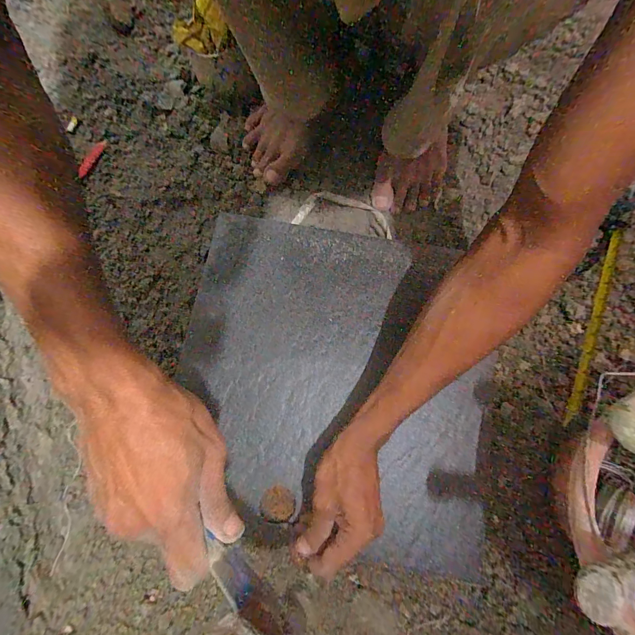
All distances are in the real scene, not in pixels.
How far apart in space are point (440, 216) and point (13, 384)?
2.012ft

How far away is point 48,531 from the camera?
0.387 metres

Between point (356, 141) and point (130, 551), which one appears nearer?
point (130, 551)

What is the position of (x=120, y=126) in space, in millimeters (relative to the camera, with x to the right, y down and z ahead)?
(-304, -295, 520)

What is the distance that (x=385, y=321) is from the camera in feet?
1.455

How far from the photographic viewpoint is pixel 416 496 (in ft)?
1.308

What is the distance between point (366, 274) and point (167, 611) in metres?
0.460

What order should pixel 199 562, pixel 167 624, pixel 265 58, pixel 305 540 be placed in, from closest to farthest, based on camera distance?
pixel 199 562
pixel 305 540
pixel 167 624
pixel 265 58

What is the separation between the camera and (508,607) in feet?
1.203

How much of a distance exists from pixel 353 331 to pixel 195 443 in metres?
0.256

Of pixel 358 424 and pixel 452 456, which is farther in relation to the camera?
pixel 452 456

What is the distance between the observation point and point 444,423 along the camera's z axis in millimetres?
414

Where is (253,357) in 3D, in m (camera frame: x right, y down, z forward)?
(-0.083, 0.052, 0.434)

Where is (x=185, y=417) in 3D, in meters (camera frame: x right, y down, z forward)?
(-0.093, 0.071, 0.237)

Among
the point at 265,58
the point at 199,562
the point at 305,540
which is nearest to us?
the point at 199,562

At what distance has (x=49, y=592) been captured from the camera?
36.1 centimetres

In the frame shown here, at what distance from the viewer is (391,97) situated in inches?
19.29

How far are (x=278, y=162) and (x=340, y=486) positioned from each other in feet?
1.435

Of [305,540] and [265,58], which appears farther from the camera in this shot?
[265,58]

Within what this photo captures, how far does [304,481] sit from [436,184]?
0.454 m

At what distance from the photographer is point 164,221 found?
19.79 inches

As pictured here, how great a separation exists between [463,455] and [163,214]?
527mm

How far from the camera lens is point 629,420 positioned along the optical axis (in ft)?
0.784
